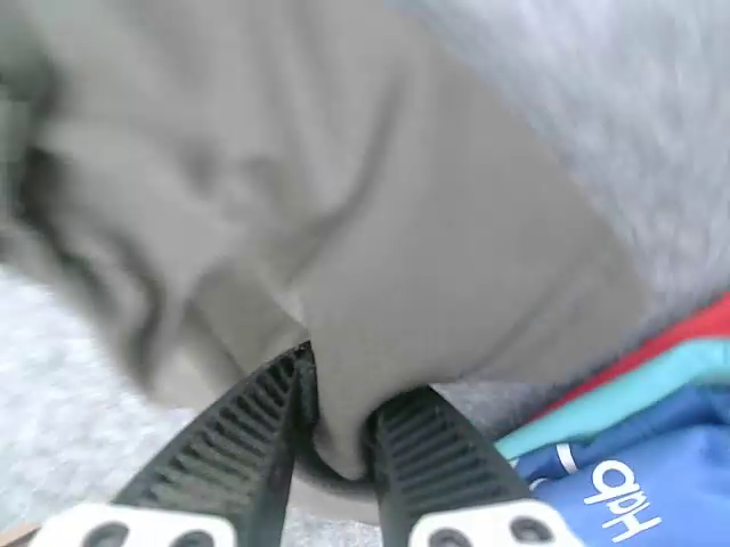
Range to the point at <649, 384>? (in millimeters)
The camera is 198 millimeters from the point at <649, 384>.
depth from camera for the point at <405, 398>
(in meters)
Approximately 0.111 meters.
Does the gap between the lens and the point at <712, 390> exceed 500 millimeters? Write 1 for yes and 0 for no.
0
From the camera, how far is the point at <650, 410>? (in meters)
0.200 meters or so.
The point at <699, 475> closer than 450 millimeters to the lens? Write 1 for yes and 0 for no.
1
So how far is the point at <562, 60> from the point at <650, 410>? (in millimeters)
roughly 134 millimeters
